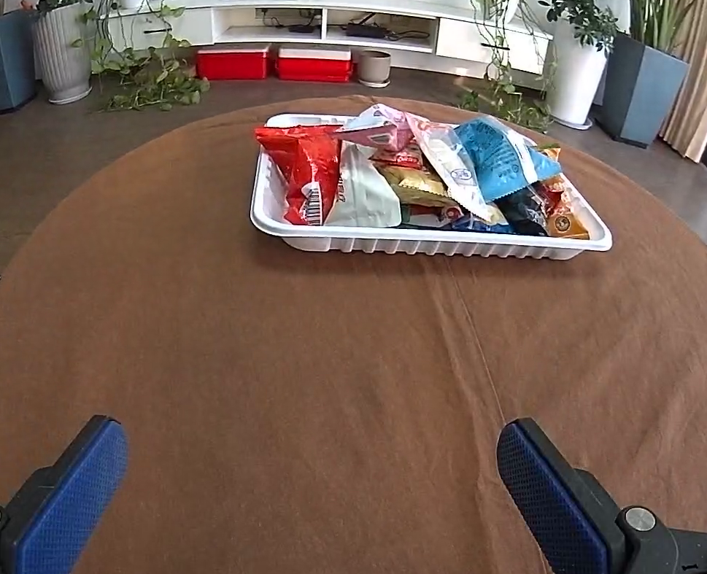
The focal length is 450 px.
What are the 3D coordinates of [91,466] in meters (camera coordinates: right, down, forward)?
(-0.055, 0.039, 0.078)

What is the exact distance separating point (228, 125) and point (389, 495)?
1.349 feet

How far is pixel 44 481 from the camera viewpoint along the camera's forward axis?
66mm

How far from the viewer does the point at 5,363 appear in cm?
20.5

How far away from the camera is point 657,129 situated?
2.138 meters

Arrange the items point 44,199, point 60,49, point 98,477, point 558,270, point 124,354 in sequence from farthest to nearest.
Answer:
point 60,49 > point 44,199 > point 558,270 > point 124,354 > point 98,477

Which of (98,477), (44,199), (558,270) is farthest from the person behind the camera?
(44,199)

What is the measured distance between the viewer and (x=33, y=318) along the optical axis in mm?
229

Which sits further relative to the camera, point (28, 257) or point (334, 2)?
point (334, 2)

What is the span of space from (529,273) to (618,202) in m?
0.208

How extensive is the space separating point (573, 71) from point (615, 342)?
7.701 ft

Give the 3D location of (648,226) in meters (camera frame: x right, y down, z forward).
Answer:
(0.310, -0.063, 0.393)

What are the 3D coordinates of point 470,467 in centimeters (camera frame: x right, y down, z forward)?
(5.7, 8.6, 19.9)

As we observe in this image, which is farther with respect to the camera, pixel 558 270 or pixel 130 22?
pixel 130 22

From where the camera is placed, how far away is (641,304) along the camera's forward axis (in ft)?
0.977

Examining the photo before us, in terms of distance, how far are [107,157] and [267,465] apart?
5.095 feet

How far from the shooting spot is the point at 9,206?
1144 millimetres

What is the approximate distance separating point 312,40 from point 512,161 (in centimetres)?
205.5

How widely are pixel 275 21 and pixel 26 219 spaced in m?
1.722

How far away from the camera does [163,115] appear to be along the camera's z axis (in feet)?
5.514

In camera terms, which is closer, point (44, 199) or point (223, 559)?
point (223, 559)

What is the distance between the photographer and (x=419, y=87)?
2.136 meters

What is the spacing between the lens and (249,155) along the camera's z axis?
15.89 inches
